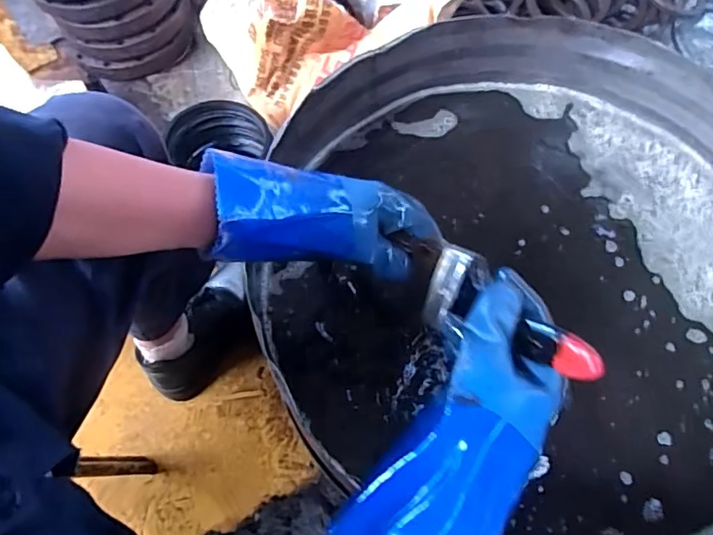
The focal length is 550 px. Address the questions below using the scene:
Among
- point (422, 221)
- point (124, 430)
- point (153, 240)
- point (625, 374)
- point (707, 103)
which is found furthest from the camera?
point (124, 430)

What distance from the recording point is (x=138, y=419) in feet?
2.601

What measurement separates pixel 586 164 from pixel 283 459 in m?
0.551

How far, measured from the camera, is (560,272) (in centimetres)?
56.5

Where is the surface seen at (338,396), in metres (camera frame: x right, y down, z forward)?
(-0.018, 0.125, 0.519)

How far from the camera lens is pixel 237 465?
2.491 feet

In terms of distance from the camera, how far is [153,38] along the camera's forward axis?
965 millimetres

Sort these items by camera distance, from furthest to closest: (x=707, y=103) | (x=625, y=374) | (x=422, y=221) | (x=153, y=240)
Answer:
(x=707, y=103), (x=625, y=374), (x=422, y=221), (x=153, y=240)

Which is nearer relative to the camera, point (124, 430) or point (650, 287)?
point (650, 287)

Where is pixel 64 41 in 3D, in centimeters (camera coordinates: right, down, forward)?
(-55.3, -42.3, 107.2)

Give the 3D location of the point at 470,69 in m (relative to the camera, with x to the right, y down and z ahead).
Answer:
(0.133, -0.227, 0.649)

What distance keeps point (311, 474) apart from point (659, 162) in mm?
590

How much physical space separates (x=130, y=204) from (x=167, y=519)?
537 mm

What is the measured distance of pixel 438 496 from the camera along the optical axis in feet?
0.984

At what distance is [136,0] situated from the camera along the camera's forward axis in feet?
3.050

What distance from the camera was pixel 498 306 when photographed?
1.205 ft

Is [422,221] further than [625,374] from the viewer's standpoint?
No

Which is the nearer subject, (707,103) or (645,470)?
(645,470)

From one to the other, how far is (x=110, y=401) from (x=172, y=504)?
18.0cm

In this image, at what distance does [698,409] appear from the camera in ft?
1.650

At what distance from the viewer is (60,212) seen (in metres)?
0.349

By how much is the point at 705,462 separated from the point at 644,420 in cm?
6.0

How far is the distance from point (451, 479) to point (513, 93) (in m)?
0.508
